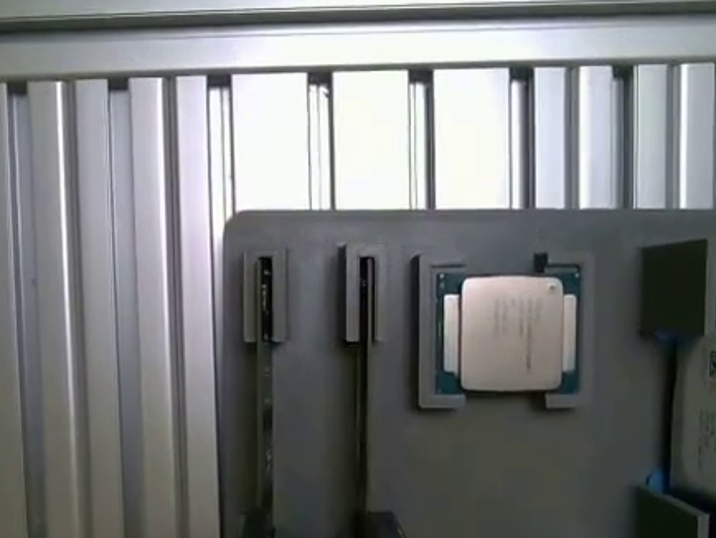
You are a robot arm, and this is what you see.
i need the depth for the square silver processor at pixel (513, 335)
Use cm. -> Approximately 23.6 cm.
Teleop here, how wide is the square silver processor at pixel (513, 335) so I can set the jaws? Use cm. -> My estimate is 3.9 cm.
